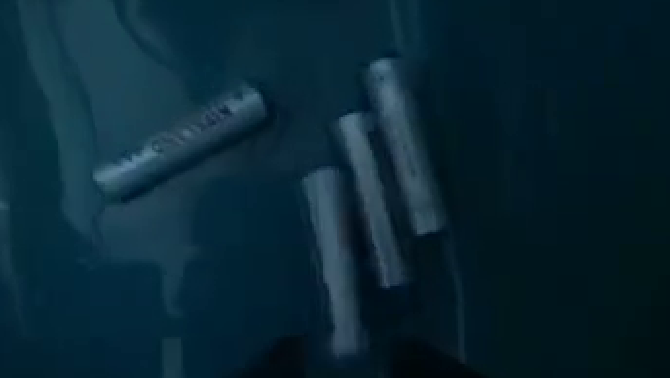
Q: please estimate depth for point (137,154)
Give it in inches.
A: 5.8 inches
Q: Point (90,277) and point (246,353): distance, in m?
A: 0.042 meters
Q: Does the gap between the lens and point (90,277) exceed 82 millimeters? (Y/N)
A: Y
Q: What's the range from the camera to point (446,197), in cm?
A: 15.4 centimeters
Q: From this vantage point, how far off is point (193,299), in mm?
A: 151 millimeters
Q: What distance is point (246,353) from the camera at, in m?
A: 0.151 meters
